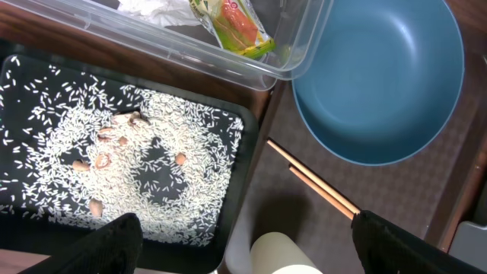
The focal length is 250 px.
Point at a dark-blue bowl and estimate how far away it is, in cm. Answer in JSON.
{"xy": [377, 88], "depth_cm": 31.1}
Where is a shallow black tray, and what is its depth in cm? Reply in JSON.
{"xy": [41, 237], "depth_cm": 25.6}
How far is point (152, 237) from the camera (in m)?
0.29
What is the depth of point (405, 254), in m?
0.06
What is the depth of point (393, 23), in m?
0.29
